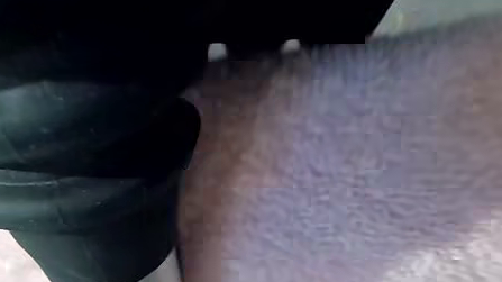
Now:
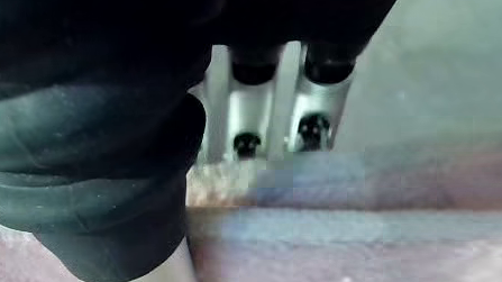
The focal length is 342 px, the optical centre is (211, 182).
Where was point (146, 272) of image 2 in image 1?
on the gripper
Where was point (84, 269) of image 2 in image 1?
on the gripper
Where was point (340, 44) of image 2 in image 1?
on the gripper
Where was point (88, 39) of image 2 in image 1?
on the gripper
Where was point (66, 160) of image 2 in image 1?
on the gripper
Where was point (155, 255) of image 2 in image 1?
on the gripper
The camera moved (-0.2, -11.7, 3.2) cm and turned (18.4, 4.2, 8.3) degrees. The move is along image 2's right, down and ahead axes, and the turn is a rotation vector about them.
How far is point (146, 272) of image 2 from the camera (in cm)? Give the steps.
Same point in image 1: it moves with the camera, so can't triangulate
Depth by eye ≈ 7.4 cm
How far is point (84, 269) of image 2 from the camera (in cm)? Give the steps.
Same point in image 1: it moves with the camera, so can't triangulate
Depth by eye ≈ 6.9 cm
